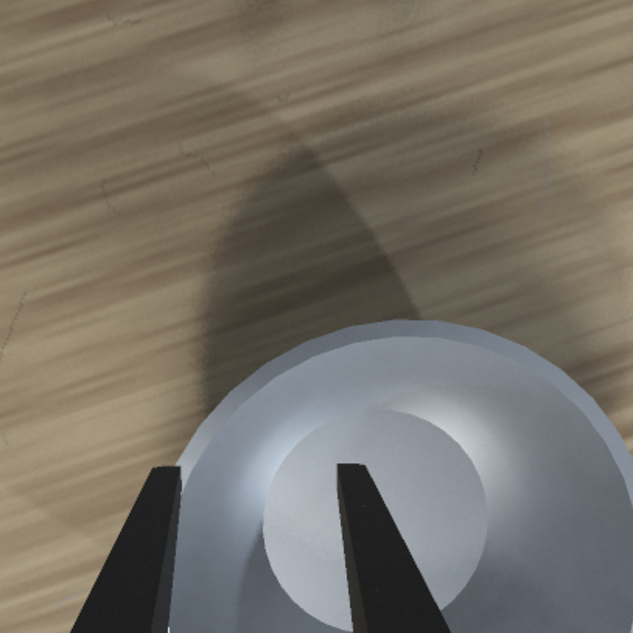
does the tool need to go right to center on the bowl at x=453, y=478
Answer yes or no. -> Yes
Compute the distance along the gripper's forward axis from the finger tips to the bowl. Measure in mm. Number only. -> 45
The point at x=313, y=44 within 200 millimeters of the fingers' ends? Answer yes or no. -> Yes
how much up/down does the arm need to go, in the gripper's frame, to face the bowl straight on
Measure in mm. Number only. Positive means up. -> -34
